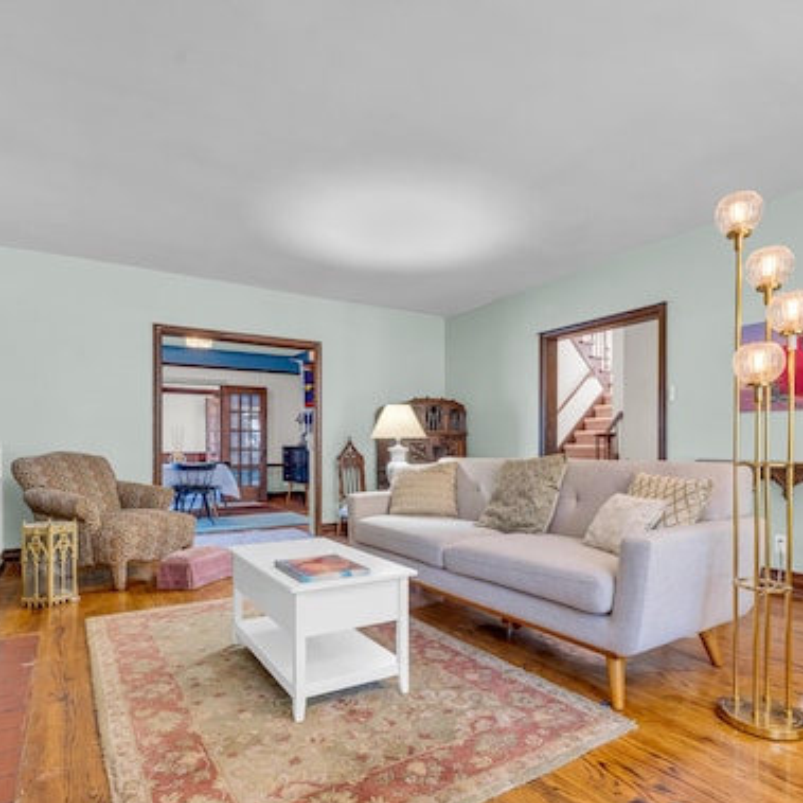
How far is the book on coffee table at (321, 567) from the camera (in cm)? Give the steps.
Edges: (274, 562), (368, 571)
Physical span ~ 35.5 cm
Span in the image = sqrt((368 - 274)**2 + (571 - 562)**2) = 94 px
Focal length ~ 560 px
Depth = focal length * physical span / span in the image = 560 * 35.5 / 94 = 211.5 cm
